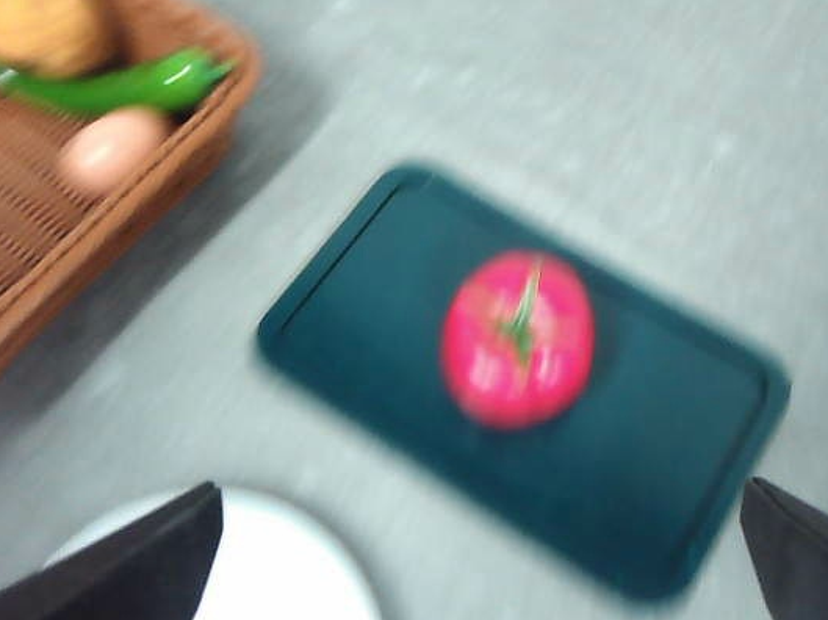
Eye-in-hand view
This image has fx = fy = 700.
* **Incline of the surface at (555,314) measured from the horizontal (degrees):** 14
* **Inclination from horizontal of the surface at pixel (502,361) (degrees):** 22
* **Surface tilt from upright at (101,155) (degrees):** 78
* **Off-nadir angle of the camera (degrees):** 22
